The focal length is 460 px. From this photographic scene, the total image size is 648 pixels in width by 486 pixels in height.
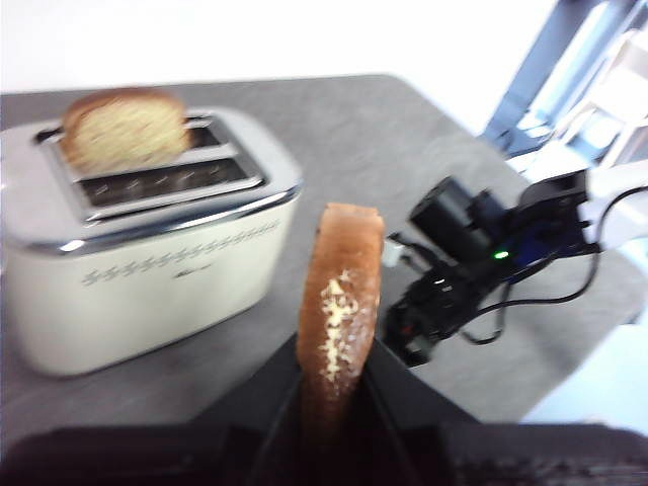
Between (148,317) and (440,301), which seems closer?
(148,317)

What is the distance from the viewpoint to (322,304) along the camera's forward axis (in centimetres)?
9.4

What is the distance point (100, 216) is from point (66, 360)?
0.495ft

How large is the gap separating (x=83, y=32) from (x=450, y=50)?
3.124ft

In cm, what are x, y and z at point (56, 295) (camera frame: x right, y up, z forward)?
(-20.4, -3.8, 34.2)

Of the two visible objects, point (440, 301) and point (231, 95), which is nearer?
point (440, 301)

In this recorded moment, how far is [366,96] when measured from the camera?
106.3 cm

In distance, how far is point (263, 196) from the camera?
1.334 ft

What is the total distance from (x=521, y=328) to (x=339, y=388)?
2.094ft

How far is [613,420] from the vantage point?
61.3cm

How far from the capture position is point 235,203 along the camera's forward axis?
15.44 inches

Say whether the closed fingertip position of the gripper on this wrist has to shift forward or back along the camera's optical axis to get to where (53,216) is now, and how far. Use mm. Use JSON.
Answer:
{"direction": "forward", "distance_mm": 198}

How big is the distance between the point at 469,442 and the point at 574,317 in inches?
29.98

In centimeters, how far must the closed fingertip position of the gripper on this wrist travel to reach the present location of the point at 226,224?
27.6

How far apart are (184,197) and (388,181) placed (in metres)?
0.515

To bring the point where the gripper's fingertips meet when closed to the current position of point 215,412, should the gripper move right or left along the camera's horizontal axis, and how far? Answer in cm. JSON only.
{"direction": "left", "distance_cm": 2.1}

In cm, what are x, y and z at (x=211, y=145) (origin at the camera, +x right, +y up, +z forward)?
(-11.6, 9.4, 44.2)

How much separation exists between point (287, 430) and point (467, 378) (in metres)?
0.530

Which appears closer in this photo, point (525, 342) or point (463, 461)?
point (463, 461)

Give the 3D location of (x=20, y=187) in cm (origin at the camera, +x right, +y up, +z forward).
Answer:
(-22.9, 4.1, 34.0)

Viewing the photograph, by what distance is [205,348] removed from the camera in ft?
1.629

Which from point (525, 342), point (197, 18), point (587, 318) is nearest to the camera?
point (525, 342)

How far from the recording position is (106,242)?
332mm

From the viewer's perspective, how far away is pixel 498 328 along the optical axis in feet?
2.118

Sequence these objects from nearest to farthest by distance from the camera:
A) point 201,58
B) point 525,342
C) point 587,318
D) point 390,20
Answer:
point 525,342
point 587,318
point 201,58
point 390,20

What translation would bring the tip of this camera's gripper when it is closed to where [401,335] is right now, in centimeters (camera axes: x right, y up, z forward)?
(8.0, -7.8, 39.1)

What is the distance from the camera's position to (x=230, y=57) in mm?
899
